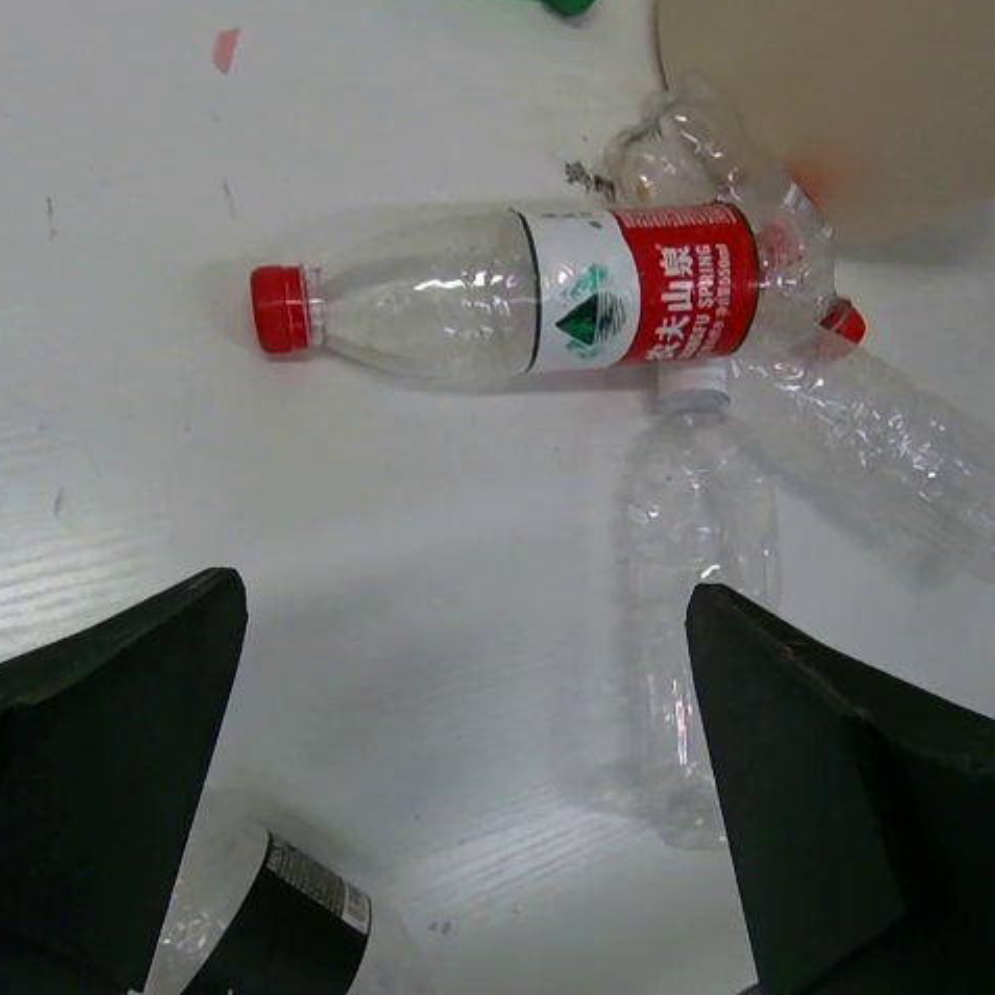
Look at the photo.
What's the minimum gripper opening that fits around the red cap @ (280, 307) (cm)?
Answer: 2.0 cm
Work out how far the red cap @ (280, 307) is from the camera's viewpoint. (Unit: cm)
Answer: 29.3 cm
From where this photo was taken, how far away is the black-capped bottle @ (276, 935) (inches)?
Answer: 9.3 in
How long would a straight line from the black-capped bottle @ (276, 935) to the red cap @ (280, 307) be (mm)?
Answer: 204 mm
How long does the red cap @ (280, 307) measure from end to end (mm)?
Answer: 33 mm
